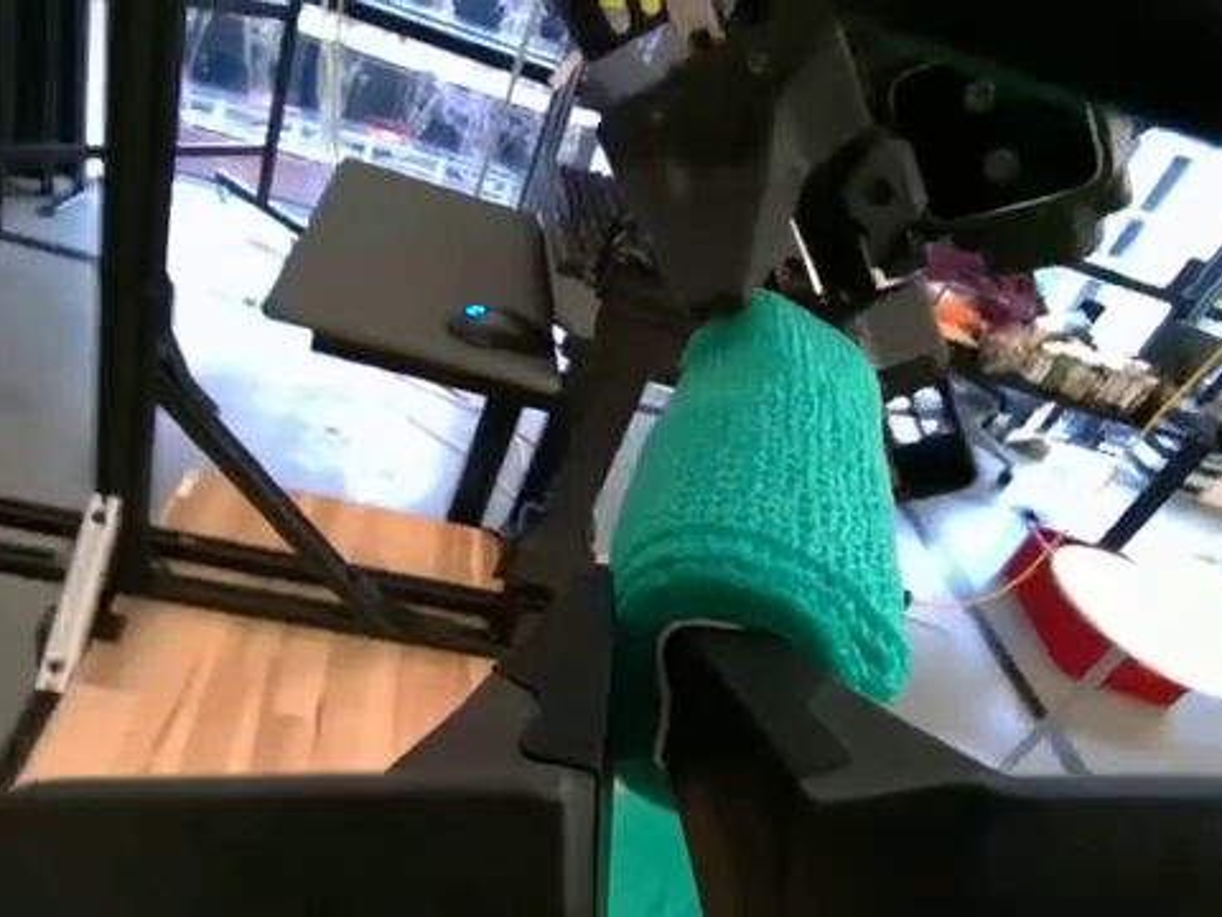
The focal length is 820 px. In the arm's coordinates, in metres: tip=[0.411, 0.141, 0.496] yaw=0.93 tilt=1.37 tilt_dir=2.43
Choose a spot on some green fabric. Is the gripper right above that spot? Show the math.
Green fabric: pixel (754, 546)
Going straight down, the gripper lands at: (641, 599)
Offset right in the image ≈ 0.006 m
Offset up in the image ≈ -0.009 m (as if seen from straight overhead; perspective puts the point's pixel above the landing spot)
Image right, in the arm's axes = (cos(yaw), sin(yaw)) = (cos(0.93), sin(0.93)) = (0.598, 0.802)
Image up, in the arm's axes = (-sin(yaw), cos(yaw)) = (-0.802, 0.598)
Move = offset right × image right + offset up × image up = 0.006 × (0.598, 0.802) + (-0.009) × (-0.802, 0.598) = (0.011, -0.001) m
Target = tip + move = (0.411, 0.141) + (0.011, -0.001) = (0.422, 0.140) m
Length of the move = √(0.011² + (-0.001)²) = 0.011 m
Lined up (within 0.02 m)? 0.011 < 0.02, so yes
